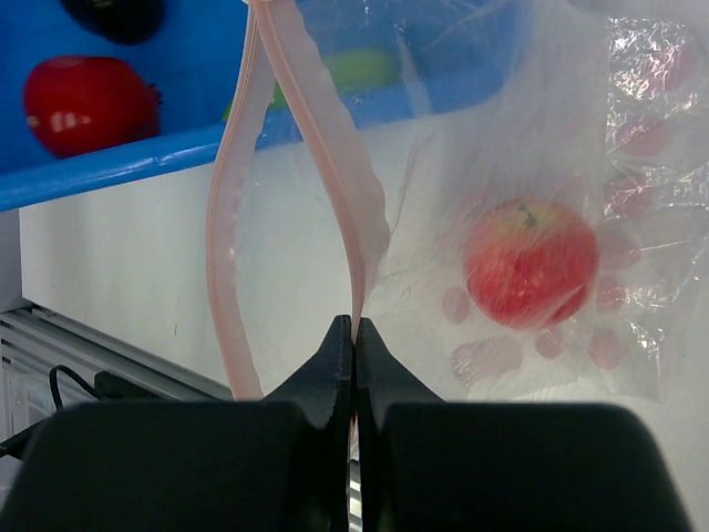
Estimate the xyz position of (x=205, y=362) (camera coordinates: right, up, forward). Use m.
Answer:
(-0.171, -0.103, 0.482)

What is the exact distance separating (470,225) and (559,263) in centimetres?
6.9

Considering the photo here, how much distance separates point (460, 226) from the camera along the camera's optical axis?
33.0 centimetres

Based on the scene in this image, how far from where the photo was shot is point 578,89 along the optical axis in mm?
290

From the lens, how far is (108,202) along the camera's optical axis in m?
0.499

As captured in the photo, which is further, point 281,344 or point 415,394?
point 281,344

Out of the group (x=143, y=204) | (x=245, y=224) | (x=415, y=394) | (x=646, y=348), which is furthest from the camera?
(x=143, y=204)

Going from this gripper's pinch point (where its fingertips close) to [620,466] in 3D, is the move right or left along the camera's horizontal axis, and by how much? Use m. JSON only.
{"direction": "right", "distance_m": 0.021}

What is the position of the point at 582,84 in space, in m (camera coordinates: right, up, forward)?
(0.150, 0.125, 0.289)

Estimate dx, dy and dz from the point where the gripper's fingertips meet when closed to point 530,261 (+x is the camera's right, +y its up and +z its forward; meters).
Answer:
(0.117, 0.026, 0.143)

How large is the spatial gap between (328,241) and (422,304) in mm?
107

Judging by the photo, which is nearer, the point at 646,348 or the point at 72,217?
the point at 646,348

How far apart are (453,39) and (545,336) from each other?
226 mm

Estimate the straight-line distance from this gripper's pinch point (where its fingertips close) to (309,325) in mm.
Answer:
275

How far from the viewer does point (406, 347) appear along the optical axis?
13.51 inches

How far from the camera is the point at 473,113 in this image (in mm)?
321

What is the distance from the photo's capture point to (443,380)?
1.119 ft

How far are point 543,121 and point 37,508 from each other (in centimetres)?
33.4

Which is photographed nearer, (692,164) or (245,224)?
(692,164)

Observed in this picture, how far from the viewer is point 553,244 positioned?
293 millimetres

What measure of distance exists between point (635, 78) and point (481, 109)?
9.8 cm

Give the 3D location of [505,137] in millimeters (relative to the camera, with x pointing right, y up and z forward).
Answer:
(107, 96, 314)

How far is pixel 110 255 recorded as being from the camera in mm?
514

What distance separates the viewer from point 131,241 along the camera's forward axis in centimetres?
49.4

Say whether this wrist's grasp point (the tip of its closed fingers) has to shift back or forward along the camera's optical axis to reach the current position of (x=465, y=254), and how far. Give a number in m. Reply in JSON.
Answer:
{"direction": "forward", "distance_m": 0.173}

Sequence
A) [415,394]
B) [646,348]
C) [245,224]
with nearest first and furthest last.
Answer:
[415,394], [646,348], [245,224]

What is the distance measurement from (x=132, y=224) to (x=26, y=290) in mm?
249
